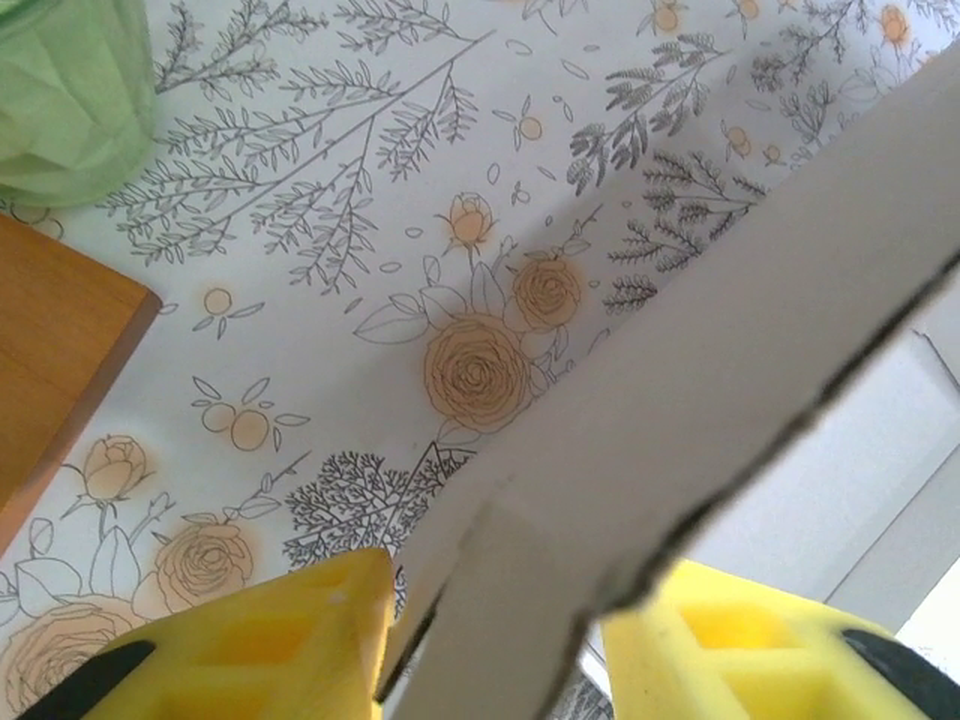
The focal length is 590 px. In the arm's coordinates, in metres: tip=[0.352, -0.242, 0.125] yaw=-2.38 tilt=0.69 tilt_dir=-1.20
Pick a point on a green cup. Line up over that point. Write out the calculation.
Green cup: at (75, 56)
Going straight down, the gripper lands at: (399, 519)
Gap right in the picture ≈ -0.077 m
Gap up in the picture ≈ 0.099 m
Picture right, in the arm's axes = (cos(yaw), sin(yaw)) = (cos(-2.38), sin(-2.38)) = (-0.724, -0.690)
Picture up, in the arm's axes = (-sin(yaw), cos(yaw)) = (0.690, -0.724)
Move = gap right · picture right + gap up · picture up = -0.077 · (-0.724, -0.690) + 0.099 · (0.690, -0.724) = (0.124, -0.019) m
Goal = tip + move = (0.352, -0.242) + (0.124, -0.019) = (0.476, -0.261) m
Distance to move = √(0.124² + (-0.019)²) = 0.125 m
Lined up to begin with (within 0.02 m)? 0.125 ≥ 0.02, so no
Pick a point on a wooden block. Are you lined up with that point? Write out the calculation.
Wooden block: at (75, 318)
Going straight down, the gripper lands at: (399, 519)
Gap right in the picture ≈ -0.093 m
Gap up in the picture ≈ 0.058 m
Picture right, in the arm's axes = (cos(yaw), sin(yaw)) = (cos(-2.38), sin(-2.38)) = (-0.724, -0.690)
Picture up, in the arm's axes = (-sin(yaw), cos(yaw)) = (0.690, -0.724)
Move = gap right · picture right + gap up · picture up = -0.093 · (-0.724, -0.690) + 0.058 · (0.690, -0.724) = (0.107, 0.022) m
Goal = tip + move = (0.352, -0.242) + (0.107, 0.022) = (0.459, -0.220) m
Distance to move = √(0.107² + 0.022²) = 0.109 m
Lined up (within 0.02 m)? 0.109 ≥ 0.02, so no
